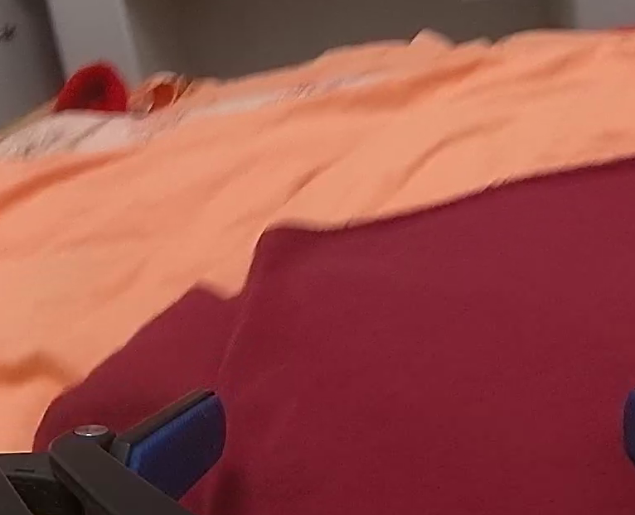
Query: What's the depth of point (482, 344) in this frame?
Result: About 0.209 m
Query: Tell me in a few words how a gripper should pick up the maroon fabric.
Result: Pinch an edge and lift gently.
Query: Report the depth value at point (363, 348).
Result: About 0.220 m
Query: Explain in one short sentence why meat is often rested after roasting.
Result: Resting helps the meat keep its juices when it is sliced.
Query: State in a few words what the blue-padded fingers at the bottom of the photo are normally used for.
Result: Gripping and holding objects.
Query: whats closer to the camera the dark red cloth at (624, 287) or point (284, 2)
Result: The dark red cloth at (624, 287)
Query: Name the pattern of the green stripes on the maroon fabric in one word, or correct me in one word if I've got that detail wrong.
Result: Plain
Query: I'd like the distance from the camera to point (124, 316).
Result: About 0.318 m
